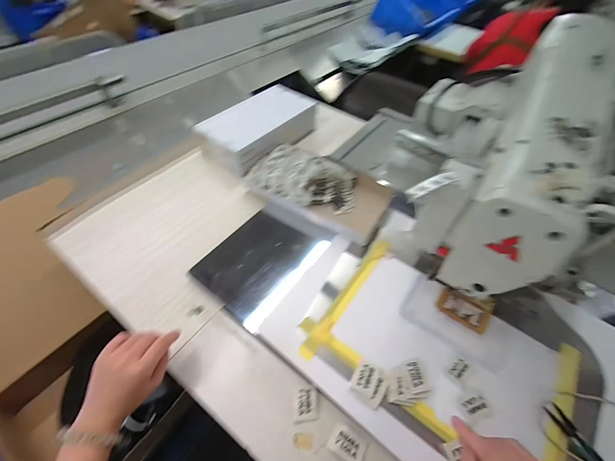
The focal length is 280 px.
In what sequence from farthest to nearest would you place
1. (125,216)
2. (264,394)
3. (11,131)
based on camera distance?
(11,131) > (125,216) > (264,394)

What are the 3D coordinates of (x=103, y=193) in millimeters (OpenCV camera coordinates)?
(-461, -84, 630)

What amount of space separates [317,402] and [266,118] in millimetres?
673

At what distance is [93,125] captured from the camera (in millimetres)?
890

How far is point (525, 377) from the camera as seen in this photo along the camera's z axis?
1.385 ft

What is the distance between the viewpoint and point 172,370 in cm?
42.4

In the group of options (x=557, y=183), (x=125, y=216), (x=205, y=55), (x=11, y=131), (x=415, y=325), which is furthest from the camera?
(x=205, y=55)

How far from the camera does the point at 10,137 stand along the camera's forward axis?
0.775 meters

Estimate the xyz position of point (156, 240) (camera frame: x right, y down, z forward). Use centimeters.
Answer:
(-31.2, 2.1, 57.7)

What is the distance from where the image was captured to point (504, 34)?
1213 mm

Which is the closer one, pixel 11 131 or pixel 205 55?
pixel 11 131

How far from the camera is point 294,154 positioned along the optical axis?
687 mm

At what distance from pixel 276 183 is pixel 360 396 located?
42.9cm

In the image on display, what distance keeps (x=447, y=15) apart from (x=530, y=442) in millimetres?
2267

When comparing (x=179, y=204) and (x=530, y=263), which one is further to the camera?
(x=179, y=204)

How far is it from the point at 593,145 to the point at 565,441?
1.293ft

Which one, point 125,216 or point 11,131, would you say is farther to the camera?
point 11,131

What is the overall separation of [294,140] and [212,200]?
0.283 m

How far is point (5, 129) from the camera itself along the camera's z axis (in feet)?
2.502

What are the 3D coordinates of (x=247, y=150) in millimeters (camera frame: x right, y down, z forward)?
(-142, -190, 664)

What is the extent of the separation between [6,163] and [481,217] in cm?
116.4

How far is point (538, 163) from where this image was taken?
0.329 meters

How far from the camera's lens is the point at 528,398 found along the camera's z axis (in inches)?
16.06
